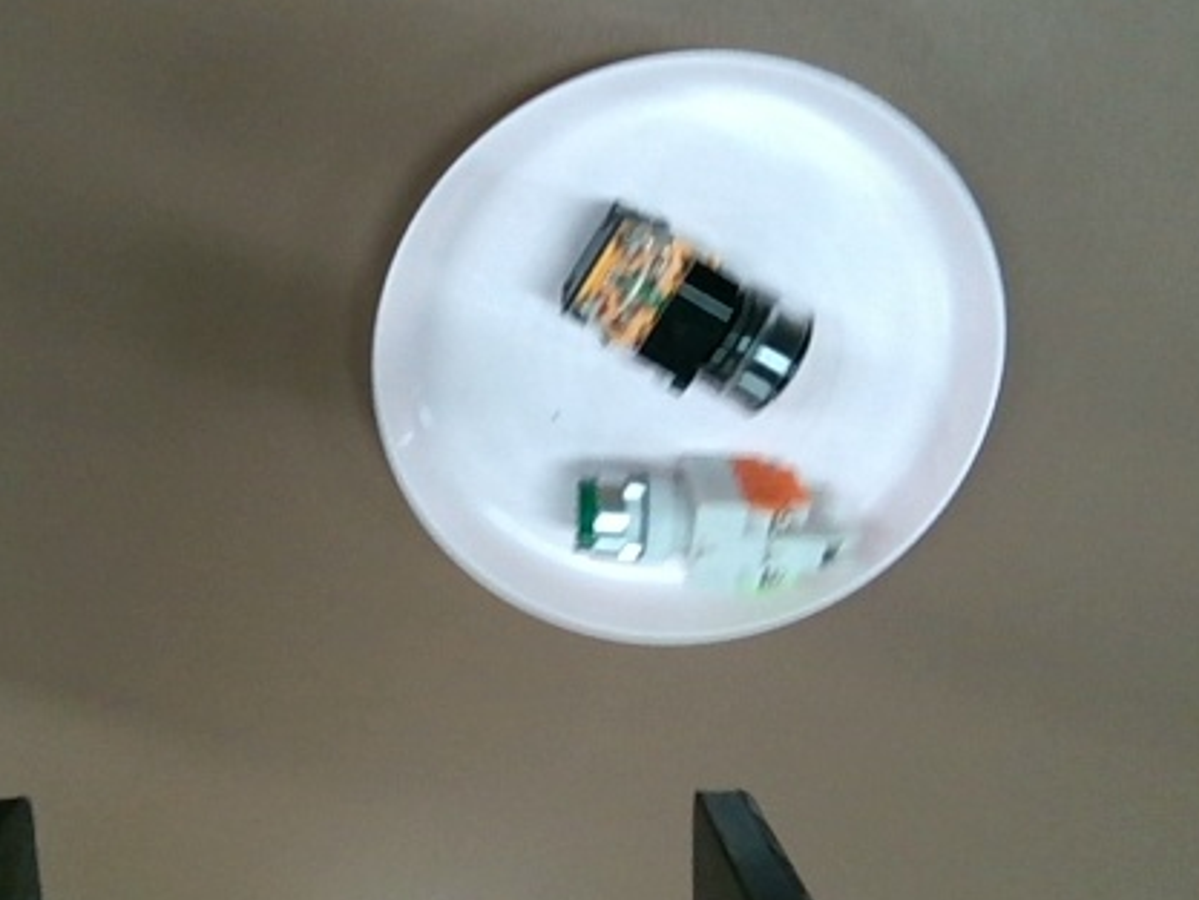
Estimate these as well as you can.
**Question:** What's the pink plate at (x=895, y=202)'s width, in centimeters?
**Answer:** 18.7 cm

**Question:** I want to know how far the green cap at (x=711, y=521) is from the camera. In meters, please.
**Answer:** 0.335 m

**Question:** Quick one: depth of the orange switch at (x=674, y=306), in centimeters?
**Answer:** 30.6 cm

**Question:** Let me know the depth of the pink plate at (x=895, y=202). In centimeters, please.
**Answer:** 31.5 cm

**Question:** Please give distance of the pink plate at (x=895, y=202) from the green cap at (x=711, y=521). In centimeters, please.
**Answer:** 10.6 cm

